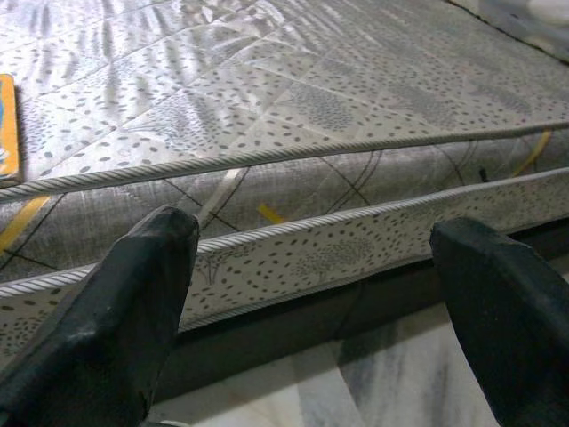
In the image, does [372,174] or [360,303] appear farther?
[360,303]

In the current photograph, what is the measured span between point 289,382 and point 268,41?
54.8 cm

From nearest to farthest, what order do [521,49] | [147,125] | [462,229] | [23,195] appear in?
[462,229]
[23,195]
[147,125]
[521,49]

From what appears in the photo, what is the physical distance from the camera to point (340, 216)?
0.374 metres

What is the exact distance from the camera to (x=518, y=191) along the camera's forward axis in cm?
50.6

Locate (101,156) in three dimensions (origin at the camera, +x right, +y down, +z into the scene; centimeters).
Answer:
(-15.3, -4.4, 30.2)

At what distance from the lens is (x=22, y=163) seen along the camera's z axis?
11.03 inches

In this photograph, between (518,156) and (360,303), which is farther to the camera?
(360,303)

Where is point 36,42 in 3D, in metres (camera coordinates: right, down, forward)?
(-0.294, -0.196, 0.427)

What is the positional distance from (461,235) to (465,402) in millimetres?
710

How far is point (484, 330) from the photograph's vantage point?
0.247 feet

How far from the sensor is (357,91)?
461mm

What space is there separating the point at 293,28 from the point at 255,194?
0.395 metres

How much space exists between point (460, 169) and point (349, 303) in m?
0.253

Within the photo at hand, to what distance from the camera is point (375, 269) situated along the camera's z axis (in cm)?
49.7

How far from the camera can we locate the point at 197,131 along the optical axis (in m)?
0.345

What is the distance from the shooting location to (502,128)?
44.9 centimetres

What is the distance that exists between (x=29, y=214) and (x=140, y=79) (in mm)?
207

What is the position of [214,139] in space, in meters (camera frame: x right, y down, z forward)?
(-0.067, -0.065, 0.341)

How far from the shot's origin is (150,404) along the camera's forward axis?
2.91 inches

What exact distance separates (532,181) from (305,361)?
18.01 inches

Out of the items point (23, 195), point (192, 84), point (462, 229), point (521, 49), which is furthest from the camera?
point (521, 49)

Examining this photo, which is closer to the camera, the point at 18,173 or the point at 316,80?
the point at 18,173
